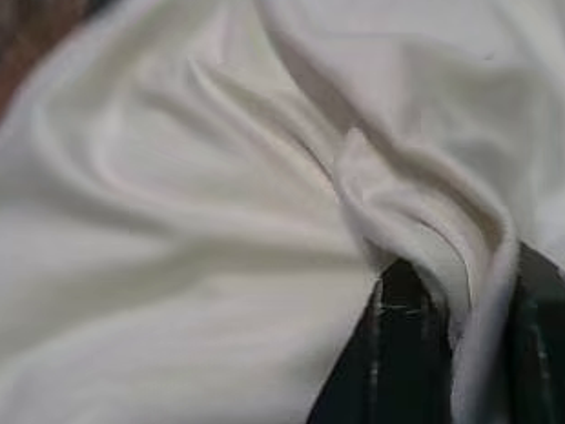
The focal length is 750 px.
Q1. Work out how far point x=540, y=242 is from the camera's viewpoint.
A1. 10.6 cm

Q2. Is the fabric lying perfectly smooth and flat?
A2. No, it's creased and folded.

Q3. Along the viewing direction, how far away is point x=246, y=11?
A3. 15.7 cm

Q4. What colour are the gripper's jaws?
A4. The gripper's jaws are black.

Q5. For point x=73, y=197 and the white shirt at x=438, y=213, whose distance to the camera is larger?
A5. point x=73, y=197

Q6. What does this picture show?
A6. A close-up of pale, creased fabric bunched up around the dark jaws of a gripper.

